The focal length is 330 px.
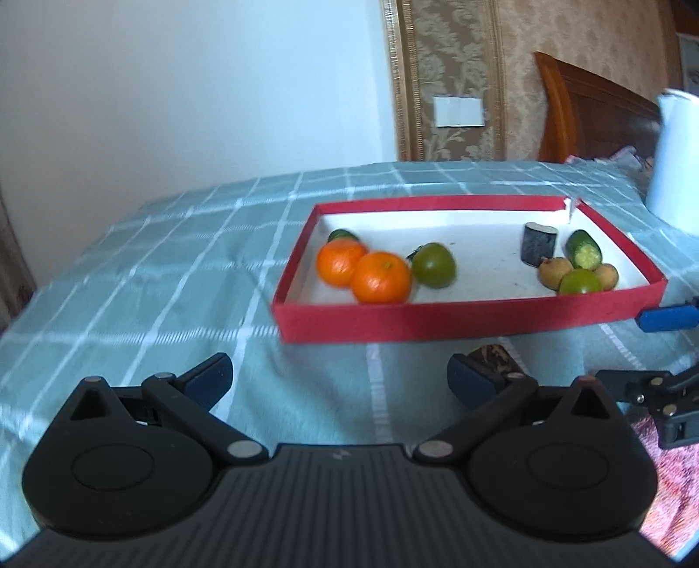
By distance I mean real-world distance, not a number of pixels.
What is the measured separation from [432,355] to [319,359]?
0.070 metres

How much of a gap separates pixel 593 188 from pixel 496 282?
443 mm

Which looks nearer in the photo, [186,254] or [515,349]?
[515,349]

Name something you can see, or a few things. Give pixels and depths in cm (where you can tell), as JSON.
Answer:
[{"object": "pink towel", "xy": [673, 476]}, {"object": "green citrus", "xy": [433, 265], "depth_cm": 23.2}, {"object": "wooden headboard", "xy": [598, 113]}, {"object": "white jug", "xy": [675, 157]}, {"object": "cut cucumber", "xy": [583, 249], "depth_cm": 23.0}, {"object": "red tray", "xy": [472, 316], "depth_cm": 18.2}]

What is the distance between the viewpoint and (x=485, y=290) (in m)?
0.238

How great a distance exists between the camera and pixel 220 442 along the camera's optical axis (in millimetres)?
62

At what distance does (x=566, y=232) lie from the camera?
30.5cm

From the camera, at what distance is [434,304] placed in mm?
180

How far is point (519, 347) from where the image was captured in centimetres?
18.4

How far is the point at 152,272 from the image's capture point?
0.326m

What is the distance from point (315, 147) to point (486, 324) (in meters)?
0.773

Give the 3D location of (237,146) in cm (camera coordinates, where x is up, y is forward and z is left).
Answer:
(34.2, 78.1, 27.0)

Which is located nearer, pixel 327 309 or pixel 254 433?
pixel 254 433

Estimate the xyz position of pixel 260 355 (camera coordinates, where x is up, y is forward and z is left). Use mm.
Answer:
(-53, 206, 53)

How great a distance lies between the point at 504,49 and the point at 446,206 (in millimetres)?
935

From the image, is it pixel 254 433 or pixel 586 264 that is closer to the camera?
pixel 254 433

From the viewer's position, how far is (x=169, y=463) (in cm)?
5.0

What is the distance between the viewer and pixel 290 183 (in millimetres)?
570
